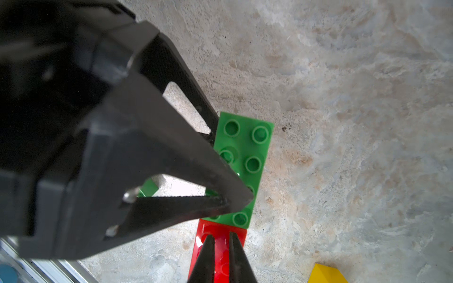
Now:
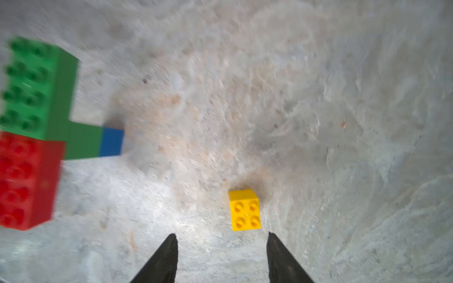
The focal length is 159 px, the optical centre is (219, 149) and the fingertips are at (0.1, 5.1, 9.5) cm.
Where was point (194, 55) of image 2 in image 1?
[347, 124]
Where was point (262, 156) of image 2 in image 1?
[362, 245]
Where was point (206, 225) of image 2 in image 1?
[281, 282]
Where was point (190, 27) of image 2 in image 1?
[358, 91]
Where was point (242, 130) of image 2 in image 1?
[356, 216]
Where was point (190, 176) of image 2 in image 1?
[286, 235]
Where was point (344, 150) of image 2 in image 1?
[439, 270]
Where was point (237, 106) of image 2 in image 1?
[364, 191]
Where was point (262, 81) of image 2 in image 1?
[400, 178]
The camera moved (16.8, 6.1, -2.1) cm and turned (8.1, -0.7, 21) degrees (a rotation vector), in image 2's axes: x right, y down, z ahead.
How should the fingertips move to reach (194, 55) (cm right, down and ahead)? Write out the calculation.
Match in image 1: (347, 124)
Lens distortion: small
Without the rotation = (347, 124) rotated by (-8.1, 0.7, -21) degrees = (333, 103)
Shift in x = 333 - 194 = 139 px
Pixels from centre = 333 - 219 = 114 px
Depth = (focal length * move right - pixels from centre * move ahead) / shift = (159 * 16.8 - 114 * (-2.1)) / 139 = (2671.2 - (-239.4)) / 139 = 2910.6 / 139 = 20.9 cm
Right of the camera ~ -3.3 cm
Down from the camera ~ -11.6 cm
Offset = (right, down, depth) - fingertips = (-3.3, -11.6, 20.9) - (0.1, 5.1, 9.5) = (-3.4, -16.7, 11.4) cm
Between the fingers? no
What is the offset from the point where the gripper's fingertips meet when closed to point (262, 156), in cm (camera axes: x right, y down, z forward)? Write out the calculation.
Match in image 1: (362, 245)
Lens distortion: small
Without the rotation = (362, 245) rotated by (-8.1, 0.7, -21) degrees = (408, 213)
Shift in x = 408 - 262 = 146 px
Pixels from centre = 408 - 219 = 189 px
Depth = (focal length * move right - pixels from centre * move ahead) / shift = (159 * 16.8 - 189 * (-2.1)) / 146 = (2671.2 - (-396.9)) / 146 = 3068.1 / 146 = 21.0 cm
Right of the camera ~ 5.6 cm
Down from the camera ~ 0.7 cm
Offset = (right, down, depth) - fingertips = (5.6, 0.7, 21.0) - (0.1, 5.1, 9.5) = (5.5, -4.4, 11.5) cm
Between the fingers? no
